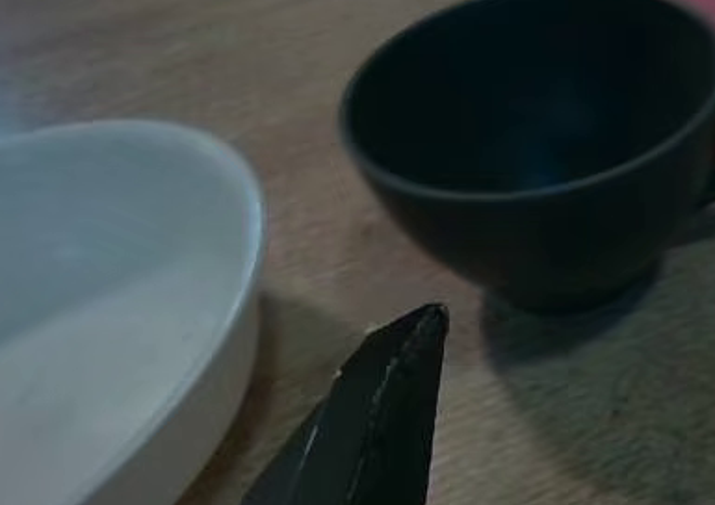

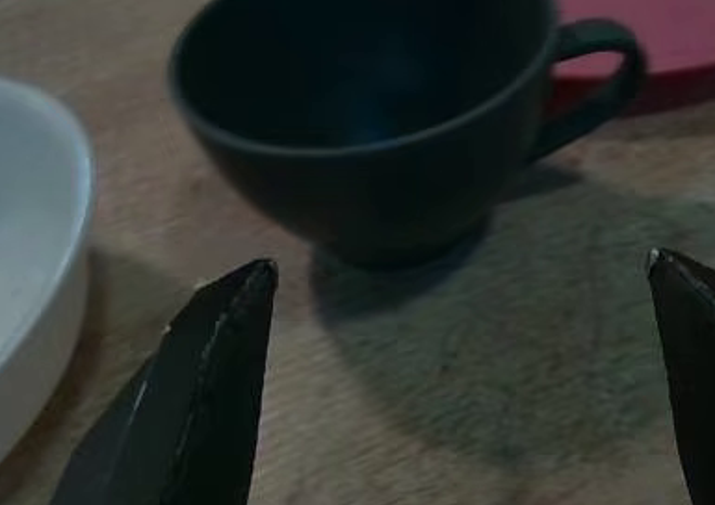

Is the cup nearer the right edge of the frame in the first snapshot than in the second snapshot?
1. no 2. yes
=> 2
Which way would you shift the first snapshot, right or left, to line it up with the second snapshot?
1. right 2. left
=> 2
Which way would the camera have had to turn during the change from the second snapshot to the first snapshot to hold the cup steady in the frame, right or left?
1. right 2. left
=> 1
